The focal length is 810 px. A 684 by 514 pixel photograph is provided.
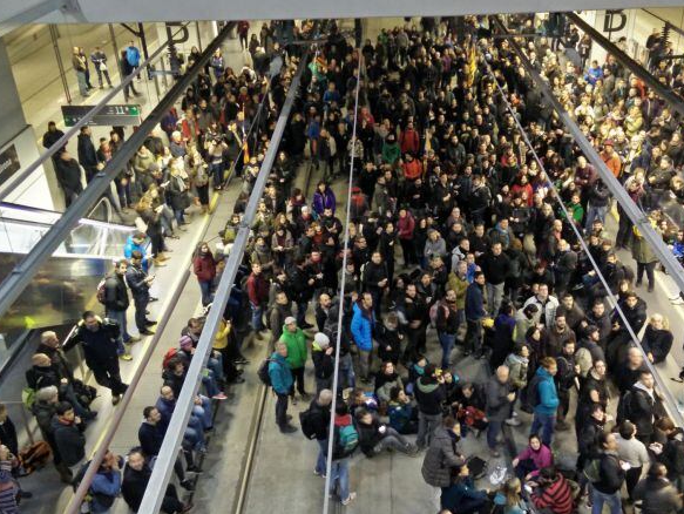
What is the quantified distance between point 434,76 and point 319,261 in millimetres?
10183

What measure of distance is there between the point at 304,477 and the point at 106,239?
206 inches

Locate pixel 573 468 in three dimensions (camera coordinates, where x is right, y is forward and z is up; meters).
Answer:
(2.61, 9.03, -2.39)

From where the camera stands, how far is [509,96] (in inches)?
749

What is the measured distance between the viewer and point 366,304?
34.6ft

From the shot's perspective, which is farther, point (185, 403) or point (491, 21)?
point (491, 21)

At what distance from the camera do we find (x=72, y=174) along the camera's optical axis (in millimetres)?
14193

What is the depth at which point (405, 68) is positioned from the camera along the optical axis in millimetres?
21181

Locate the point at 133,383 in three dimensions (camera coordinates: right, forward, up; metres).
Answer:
(-1.41, 5.56, -0.86)

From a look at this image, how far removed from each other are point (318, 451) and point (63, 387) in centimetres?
320

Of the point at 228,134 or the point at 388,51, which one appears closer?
the point at 228,134

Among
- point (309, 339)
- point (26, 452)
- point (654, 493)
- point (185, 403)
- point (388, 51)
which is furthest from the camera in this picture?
point (388, 51)

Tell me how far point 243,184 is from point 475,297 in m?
7.32

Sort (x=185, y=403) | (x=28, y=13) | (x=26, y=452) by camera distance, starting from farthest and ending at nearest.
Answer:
1. (x=26, y=452)
2. (x=28, y=13)
3. (x=185, y=403)

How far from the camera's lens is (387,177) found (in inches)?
566

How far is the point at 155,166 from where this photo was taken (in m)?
15.7

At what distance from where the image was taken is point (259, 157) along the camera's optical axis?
15049mm

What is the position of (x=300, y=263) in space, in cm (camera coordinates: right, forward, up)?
(-60, 1195, -9)

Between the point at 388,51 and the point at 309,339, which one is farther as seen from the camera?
the point at 388,51

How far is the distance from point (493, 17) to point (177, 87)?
11.4 meters

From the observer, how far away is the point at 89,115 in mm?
5284

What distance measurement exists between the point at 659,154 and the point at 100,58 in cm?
1481

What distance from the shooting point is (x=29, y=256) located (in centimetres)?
492
